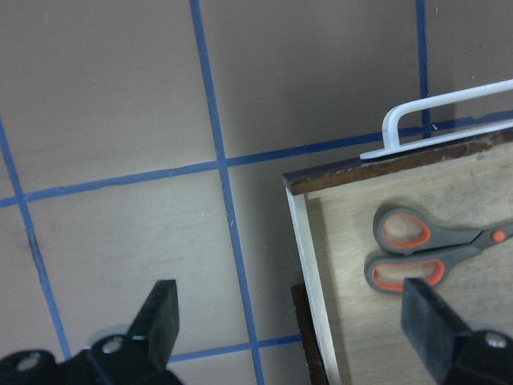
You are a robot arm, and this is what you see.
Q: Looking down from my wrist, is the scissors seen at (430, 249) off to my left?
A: No.
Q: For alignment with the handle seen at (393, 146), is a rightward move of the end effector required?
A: Yes.
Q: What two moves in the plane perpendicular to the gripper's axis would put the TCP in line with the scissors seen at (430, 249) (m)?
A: Right by 0.132 m, down by 0.047 m.
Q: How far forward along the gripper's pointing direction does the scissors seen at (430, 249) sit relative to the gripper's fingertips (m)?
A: About 0.168 m.
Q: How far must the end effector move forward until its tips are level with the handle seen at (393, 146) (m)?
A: About 0.137 m.
